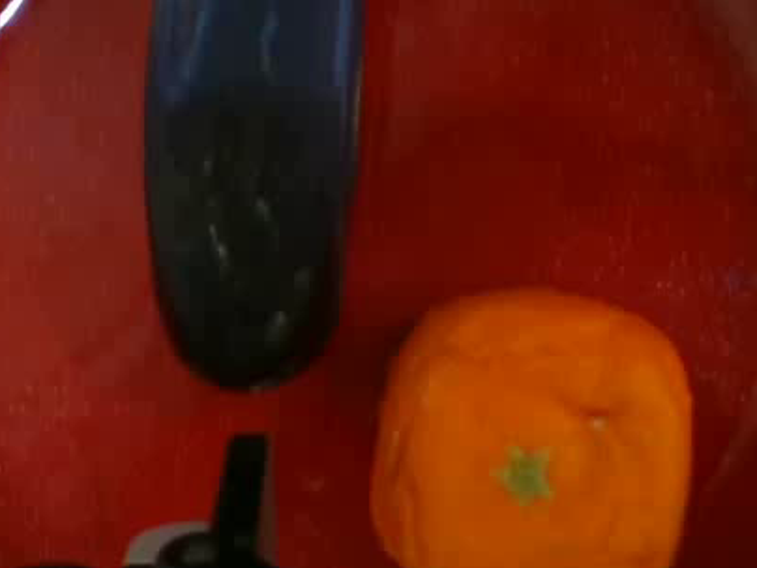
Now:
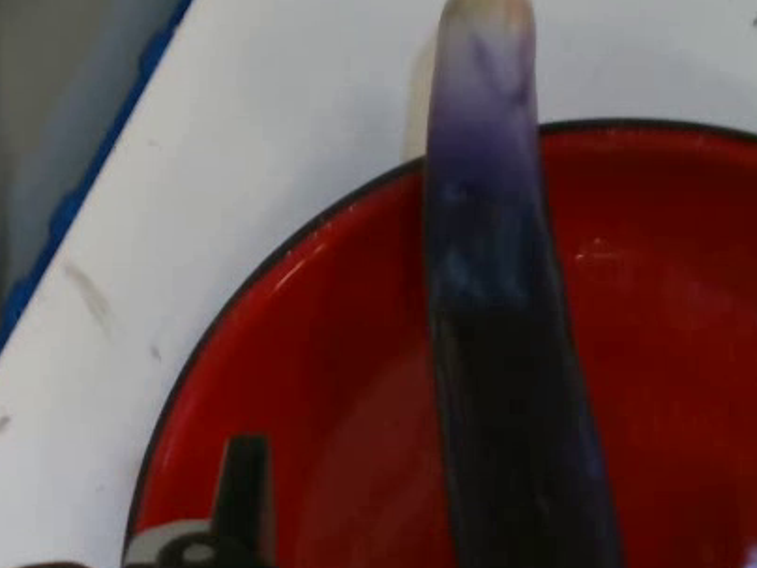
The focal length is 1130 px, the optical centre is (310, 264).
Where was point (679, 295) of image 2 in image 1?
out of view
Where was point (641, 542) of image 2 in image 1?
[398, 191]
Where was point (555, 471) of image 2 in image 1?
[287, 24]
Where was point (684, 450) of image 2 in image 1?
[480, 95]
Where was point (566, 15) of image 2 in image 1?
out of view
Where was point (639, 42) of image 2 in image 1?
out of view
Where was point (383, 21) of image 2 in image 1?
out of view
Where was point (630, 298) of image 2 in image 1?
out of view
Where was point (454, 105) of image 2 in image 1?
out of view
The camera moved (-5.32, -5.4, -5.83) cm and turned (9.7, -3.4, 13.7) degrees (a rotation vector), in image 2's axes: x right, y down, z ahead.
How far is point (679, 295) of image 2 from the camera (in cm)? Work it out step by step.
Match in image 1: out of view, so can't triangulate
Depth by eye ≈ 30.6 cm
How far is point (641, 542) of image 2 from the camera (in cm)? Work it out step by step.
Match in image 1: (398, 191)
Lens distortion: small
With the camera's turn undone = (398, 191) rotated by (-9.7, 3.4, -13.7) degrees = (469, 354)
Shift in y = 354 - 542 = -188 px
Pixels from centre = 354 - 264 = 90 px
Depth = (focal length * move down - pixels from centre * move ahead) / shift = (1130 * (-5.4) - 90 * (-5.83)) / (-188) = (-6102 - (-524.7)) / (-188) = -5577.3 / (-188) = 29.7 cm
